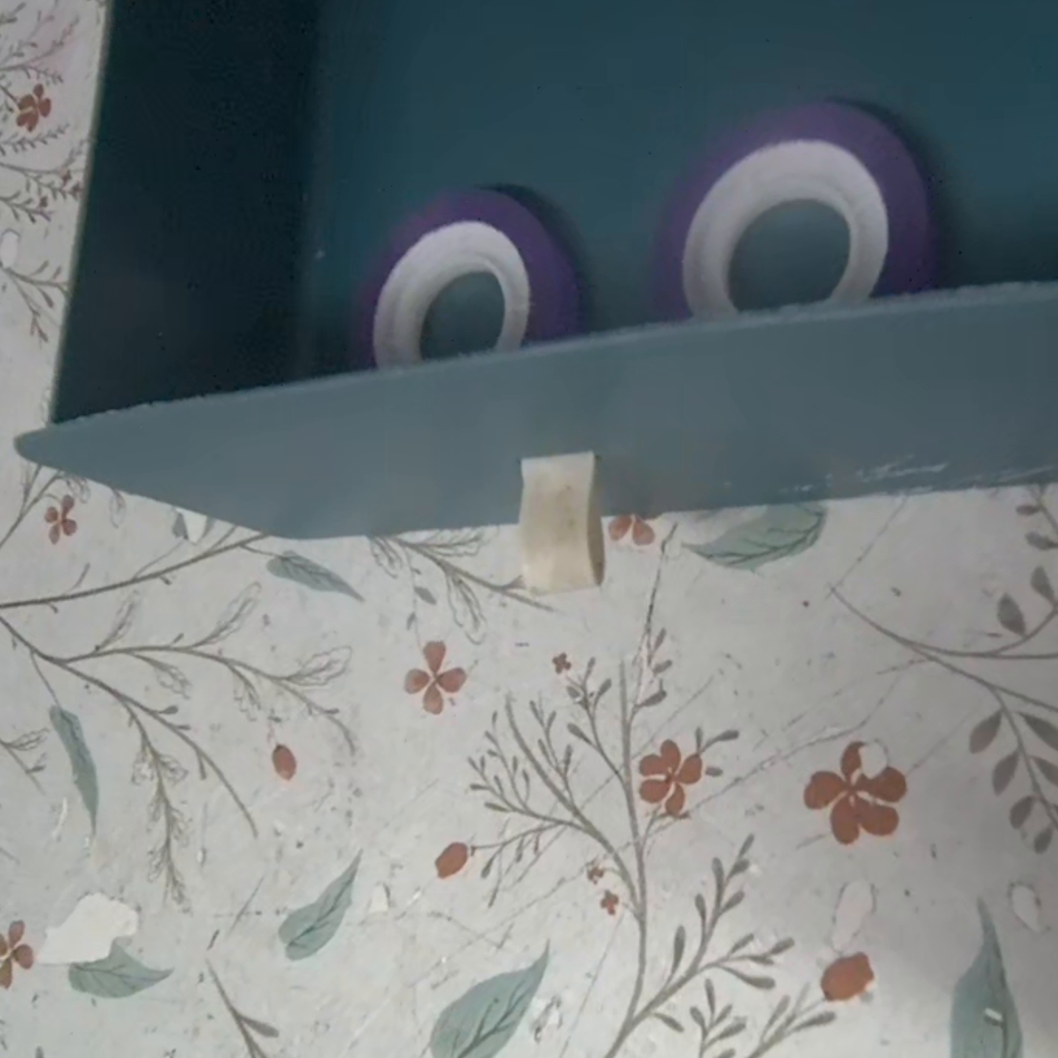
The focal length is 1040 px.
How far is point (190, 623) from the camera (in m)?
0.255
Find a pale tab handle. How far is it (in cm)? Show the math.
Position in the image: (562, 564)
Opposite edges: (553, 456), (565, 589)
Size in pixels = √((565 − 553)² + (589 − 456)²) = 134 px
True size ≈ 2.1 cm
Distance from the camera = focal length × true size ÷ size in pixels = 1040 × 2.1 ÷ 134 = 16.3 cm
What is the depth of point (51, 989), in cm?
25.1
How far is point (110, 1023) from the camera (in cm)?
24.2
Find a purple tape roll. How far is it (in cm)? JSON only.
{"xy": [470, 235], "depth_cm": 23.1}
